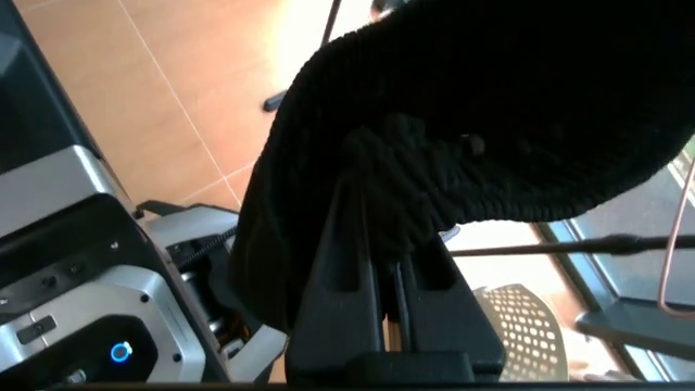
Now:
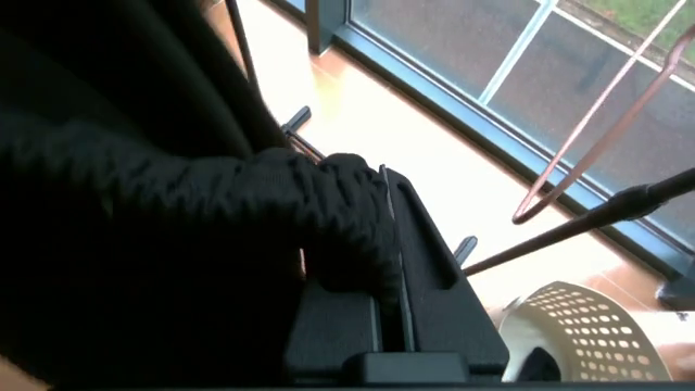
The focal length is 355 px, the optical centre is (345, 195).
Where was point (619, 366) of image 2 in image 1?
[532, 359]
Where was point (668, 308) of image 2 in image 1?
[580, 331]
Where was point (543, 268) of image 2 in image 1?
[502, 271]
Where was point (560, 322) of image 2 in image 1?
[501, 316]
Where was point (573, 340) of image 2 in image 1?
[505, 332]
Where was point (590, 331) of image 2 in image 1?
[521, 329]
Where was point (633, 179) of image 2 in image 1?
[601, 225]
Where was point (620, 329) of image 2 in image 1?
[546, 333]
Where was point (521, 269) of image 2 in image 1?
[485, 266]
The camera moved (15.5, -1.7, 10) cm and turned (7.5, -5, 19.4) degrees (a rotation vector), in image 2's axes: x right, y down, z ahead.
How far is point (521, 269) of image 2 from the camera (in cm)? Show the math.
Same point in image 1: (485, 266)
Lens distortion: small
With the camera's turn undone = (485, 266) rotated by (-7.5, 5, -19.4) degrees = (551, 259)
Parallax in x = 551 - 521 = 30 px
Pixels from centre = 551 - 345 = 206 px
Depth = (focal length * move right - pixels from centre * move ahead) / parallax = (355 * 15.5 - 206 * 10) / 30 = (5502.5 - 2060) / 30 = 3442.5 / 30 = 114.8 cm
